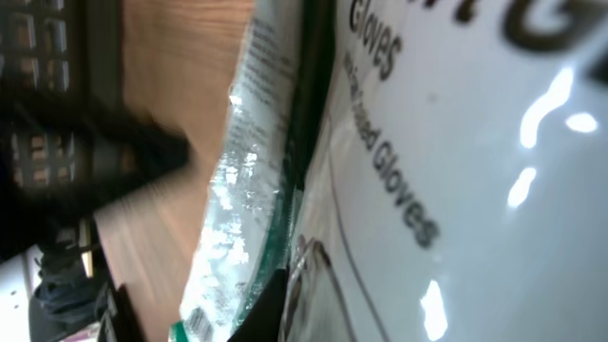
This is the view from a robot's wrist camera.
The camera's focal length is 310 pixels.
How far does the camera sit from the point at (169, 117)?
22.1 cm
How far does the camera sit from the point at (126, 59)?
30.3 cm
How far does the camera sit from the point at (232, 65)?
14.7 cm
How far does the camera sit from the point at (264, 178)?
12.3 cm
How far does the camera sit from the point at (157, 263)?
28.6 cm
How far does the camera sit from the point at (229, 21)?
14.6 cm
